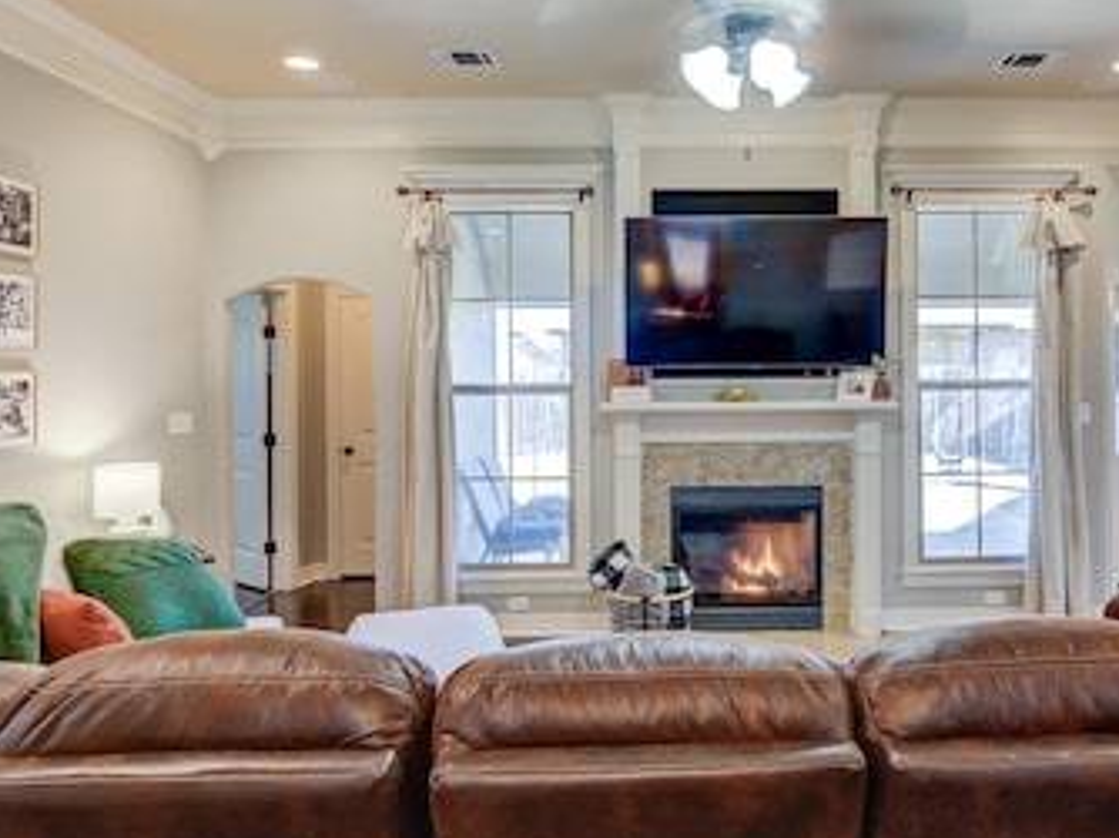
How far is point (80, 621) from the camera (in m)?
2.434
